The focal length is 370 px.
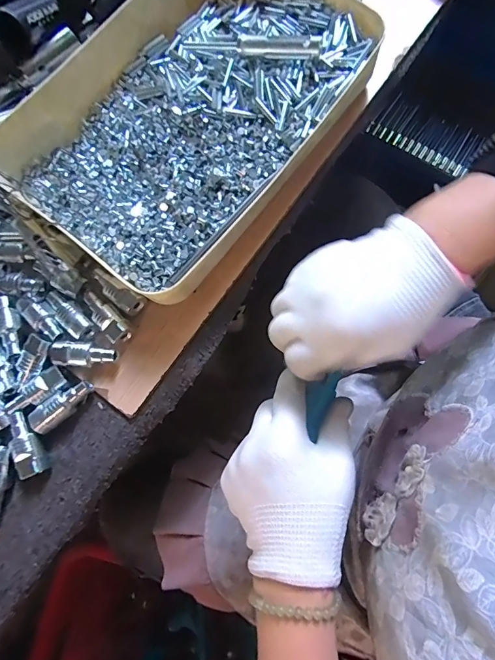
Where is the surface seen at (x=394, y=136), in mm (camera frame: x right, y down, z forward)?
(246, -320, 598)

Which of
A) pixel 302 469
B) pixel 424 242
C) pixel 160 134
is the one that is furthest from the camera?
pixel 160 134

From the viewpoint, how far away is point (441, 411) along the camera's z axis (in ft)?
0.810

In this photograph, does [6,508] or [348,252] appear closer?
[348,252]

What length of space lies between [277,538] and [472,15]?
30.65 inches

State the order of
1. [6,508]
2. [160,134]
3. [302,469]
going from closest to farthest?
[302,469] → [6,508] → [160,134]

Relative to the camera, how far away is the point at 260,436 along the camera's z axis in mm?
249

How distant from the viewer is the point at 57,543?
1.038 feet

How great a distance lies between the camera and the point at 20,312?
0.339 metres

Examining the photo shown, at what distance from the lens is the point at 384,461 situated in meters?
0.283

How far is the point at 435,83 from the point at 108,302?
2.451 feet

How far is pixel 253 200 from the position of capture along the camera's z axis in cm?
30.6

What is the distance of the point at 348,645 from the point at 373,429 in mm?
179

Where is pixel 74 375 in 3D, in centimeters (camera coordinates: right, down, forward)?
(-14.5, 3.9, 33.3)

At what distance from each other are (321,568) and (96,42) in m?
0.462

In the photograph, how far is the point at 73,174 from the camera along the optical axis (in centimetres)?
36.6

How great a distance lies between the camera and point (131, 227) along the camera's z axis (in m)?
0.317

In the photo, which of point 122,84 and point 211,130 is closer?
point 211,130

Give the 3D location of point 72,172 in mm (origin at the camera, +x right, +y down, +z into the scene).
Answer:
(-162, -148, 367)

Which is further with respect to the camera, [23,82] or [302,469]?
[23,82]

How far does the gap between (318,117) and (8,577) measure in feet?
1.488

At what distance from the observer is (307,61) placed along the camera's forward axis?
331 mm

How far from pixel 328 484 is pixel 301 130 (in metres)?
0.281
